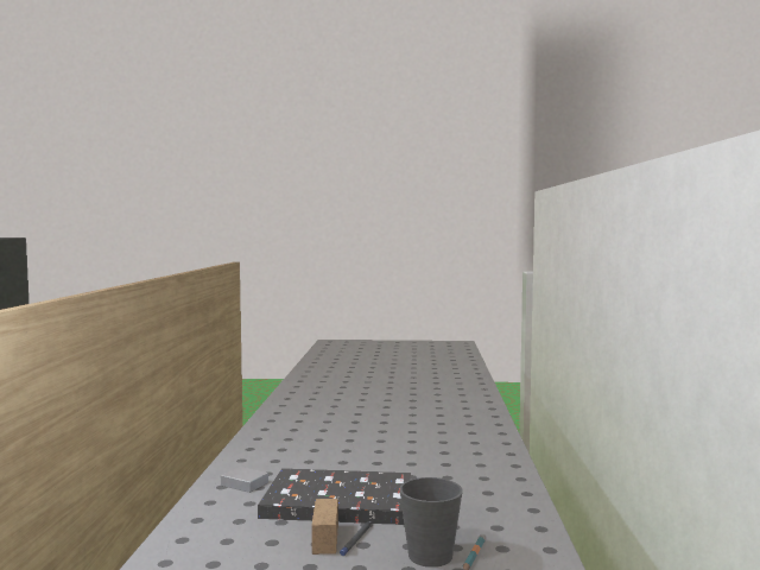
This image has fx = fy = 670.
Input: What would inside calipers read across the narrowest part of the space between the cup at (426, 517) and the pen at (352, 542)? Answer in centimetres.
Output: ~6.8 cm
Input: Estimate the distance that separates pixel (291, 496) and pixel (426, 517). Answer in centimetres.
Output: ~24.9 cm
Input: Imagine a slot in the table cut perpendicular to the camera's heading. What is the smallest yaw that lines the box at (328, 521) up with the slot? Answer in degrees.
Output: ~88 deg
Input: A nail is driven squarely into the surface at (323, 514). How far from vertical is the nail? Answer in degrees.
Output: ~0 deg
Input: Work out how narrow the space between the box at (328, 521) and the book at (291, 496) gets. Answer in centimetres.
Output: ~1.2 cm
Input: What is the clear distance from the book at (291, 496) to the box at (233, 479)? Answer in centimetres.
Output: ~1.8 cm
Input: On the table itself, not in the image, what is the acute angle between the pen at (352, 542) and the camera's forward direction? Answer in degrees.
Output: ~21 deg
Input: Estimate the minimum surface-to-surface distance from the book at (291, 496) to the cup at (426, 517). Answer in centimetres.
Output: ~5.9 cm
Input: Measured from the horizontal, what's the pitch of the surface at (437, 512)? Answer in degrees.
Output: ~82 deg
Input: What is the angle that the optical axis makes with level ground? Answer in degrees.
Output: ~5 deg
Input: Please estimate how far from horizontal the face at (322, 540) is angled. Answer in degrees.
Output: ~90 deg
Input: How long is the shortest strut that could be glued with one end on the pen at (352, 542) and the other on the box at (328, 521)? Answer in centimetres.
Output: ~0.5 cm
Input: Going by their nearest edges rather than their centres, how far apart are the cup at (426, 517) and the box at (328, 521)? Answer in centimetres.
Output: ~8.3 cm
